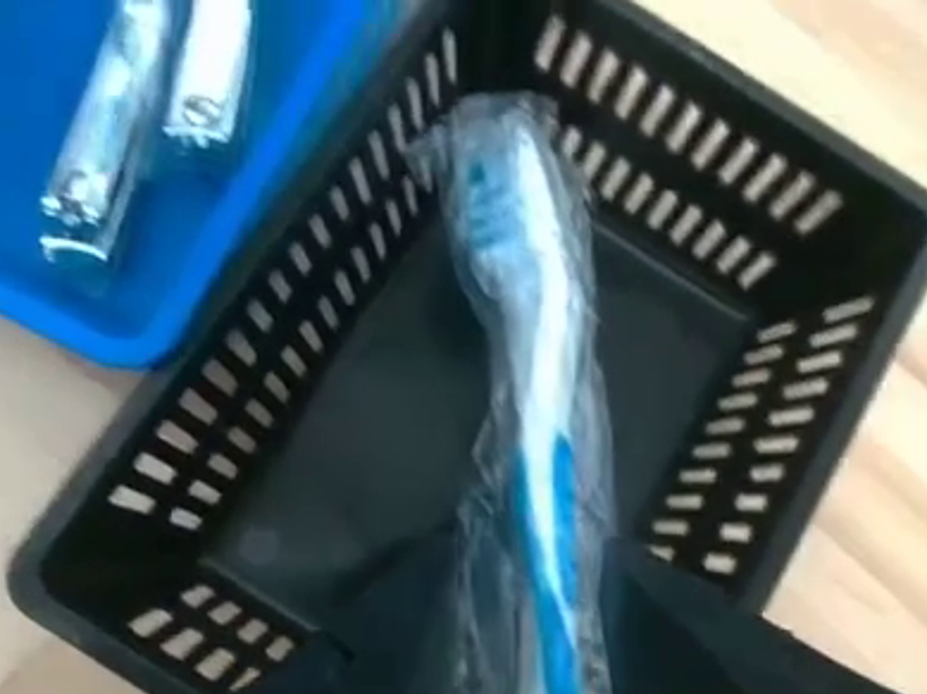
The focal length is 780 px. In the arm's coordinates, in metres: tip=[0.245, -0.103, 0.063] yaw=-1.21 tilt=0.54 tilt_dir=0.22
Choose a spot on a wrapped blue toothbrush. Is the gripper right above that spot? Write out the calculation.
Wrapped blue toothbrush: pixel (525, 454)
Going straight down, the gripper lands at: (525, 567)
Error right in the image ≈ 0.001 m
Error up in the image ≈ 0.020 m
Image right, in the arm's axes = (cos(yaw), sin(yaw)) = (cos(-1.21), sin(-1.21)) = (0.353, -0.936)
Image up, in the arm's axes = (-sin(yaw), cos(yaw)) = (0.936, 0.353)
Move = error right × image right + error up × image up = 0.001 × (0.353, -0.936) + 0.020 × (0.936, 0.353) = (0.019, 0.006) m
Goal = tip + move = (0.245, -0.103) + (0.019, 0.006) = (0.264, -0.097) m
Length of the move = √(0.019² + 0.006²) = 0.01992 m
Lined up (within 0.02 m)? 0.01992 < 0.02, so yes
